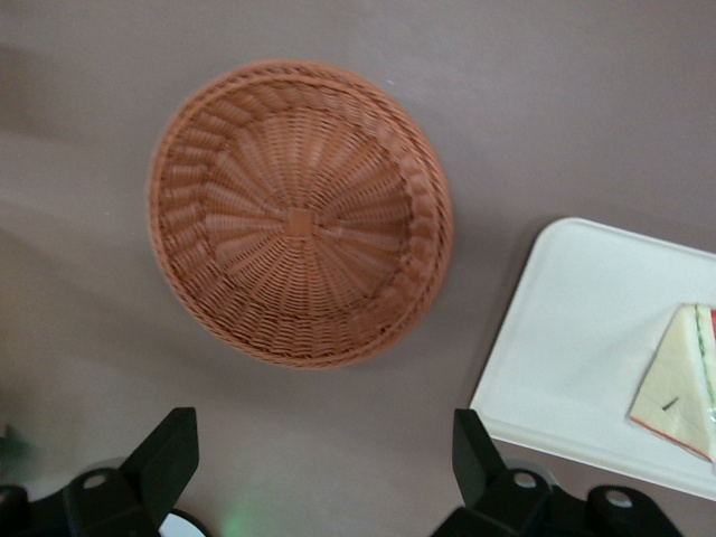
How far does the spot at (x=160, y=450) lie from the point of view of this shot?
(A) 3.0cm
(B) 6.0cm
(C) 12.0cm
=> (C) 12.0cm
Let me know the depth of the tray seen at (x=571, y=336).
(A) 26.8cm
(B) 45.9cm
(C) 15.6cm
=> (B) 45.9cm
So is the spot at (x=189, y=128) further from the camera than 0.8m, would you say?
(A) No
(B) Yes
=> (A) No
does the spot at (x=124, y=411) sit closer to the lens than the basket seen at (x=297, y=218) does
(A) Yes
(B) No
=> (B) No
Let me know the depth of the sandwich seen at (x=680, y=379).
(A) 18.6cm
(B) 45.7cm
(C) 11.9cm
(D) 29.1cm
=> (B) 45.7cm
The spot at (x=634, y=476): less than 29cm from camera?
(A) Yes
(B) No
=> (B) No
